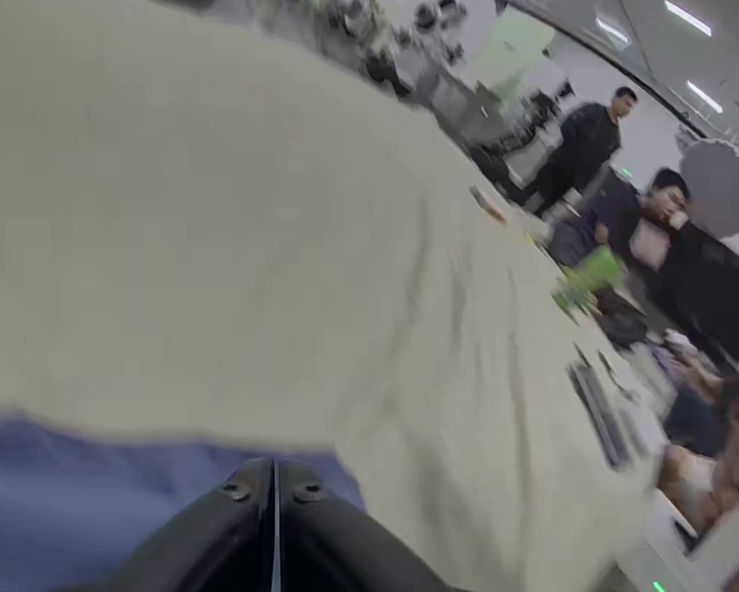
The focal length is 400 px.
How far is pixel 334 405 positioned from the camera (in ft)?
1.03

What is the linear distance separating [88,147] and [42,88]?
139mm

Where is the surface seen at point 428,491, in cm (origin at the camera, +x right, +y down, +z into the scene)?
(5.5, 16.3, 31.5)

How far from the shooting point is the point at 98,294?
23.4 cm

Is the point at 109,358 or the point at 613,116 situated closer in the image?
the point at 109,358

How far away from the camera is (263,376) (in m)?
0.29

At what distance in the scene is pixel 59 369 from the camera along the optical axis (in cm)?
18.8

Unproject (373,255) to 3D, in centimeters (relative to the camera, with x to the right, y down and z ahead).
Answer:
(0.6, -4.8, 48.2)

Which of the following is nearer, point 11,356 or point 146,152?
point 11,356

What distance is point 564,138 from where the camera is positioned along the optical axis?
2.71m

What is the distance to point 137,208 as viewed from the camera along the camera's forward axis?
0.30 metres

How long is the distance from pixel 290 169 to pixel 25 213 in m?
0.33

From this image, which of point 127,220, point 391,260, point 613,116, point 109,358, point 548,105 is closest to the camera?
point 109,358

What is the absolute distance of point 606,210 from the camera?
1.59 meters

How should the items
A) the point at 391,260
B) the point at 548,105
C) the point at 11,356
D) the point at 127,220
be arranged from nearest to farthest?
the point at 11,356, the point at 127,220, the point at 391,260, the point at 548,105

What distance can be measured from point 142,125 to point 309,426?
0.37m

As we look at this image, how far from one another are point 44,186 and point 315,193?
1.048 ft

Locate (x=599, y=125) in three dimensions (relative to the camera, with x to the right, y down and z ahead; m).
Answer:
(1.821, -1.249, 2.626)

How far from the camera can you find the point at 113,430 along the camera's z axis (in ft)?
0.63

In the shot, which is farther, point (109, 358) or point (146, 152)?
point (146, 152)

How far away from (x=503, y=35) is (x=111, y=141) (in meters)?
6.01

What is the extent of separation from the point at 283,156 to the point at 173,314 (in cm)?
32.0

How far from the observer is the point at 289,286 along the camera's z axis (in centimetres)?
36.3
